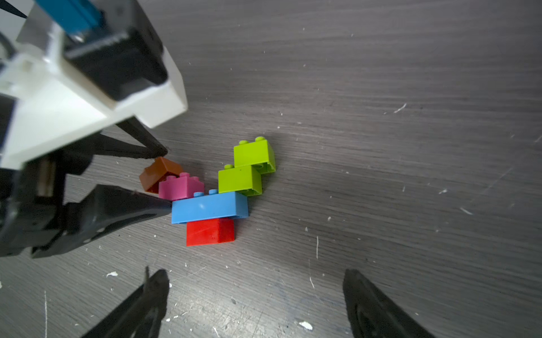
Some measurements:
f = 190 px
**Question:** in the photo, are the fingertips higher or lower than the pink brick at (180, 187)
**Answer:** lower

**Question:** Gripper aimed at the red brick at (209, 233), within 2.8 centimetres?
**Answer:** no

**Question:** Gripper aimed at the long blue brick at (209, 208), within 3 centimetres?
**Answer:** no

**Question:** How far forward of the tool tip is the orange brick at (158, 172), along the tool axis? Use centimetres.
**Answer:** approximately 10.2 centimetres

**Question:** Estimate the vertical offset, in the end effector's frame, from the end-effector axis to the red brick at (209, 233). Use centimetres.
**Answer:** down by 2.9 centimetres

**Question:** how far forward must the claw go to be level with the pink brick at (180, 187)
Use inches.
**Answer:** approximately 3.5 inches

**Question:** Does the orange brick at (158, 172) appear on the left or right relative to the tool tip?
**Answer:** left

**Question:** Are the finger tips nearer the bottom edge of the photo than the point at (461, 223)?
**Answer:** yes

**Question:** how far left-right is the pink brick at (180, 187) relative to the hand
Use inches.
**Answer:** left by 3.1 inches

